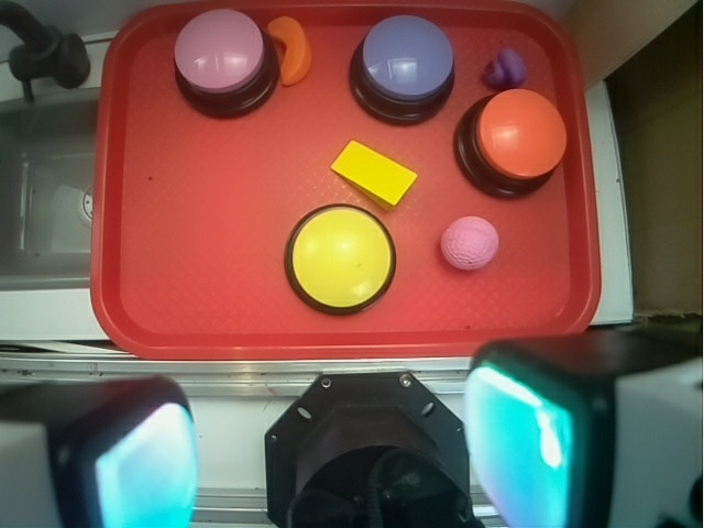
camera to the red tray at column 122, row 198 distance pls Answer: The camera is 29.6 cm from the red tray at column 122, row 198.
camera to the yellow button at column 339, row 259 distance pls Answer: The camera is 25.6 cm from the yellow button at column 339, row 259.
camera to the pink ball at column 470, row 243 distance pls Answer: The camera is 25.4 cm from the pink ball at column 470, row 243.
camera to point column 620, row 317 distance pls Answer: The camera is 29.4 cm from point column 620, row 317.
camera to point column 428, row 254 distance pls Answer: The camera is 29.3 cm from point column 428, row 254.
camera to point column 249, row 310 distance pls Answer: The camera is 29.0 cm from point column 249, row 310.
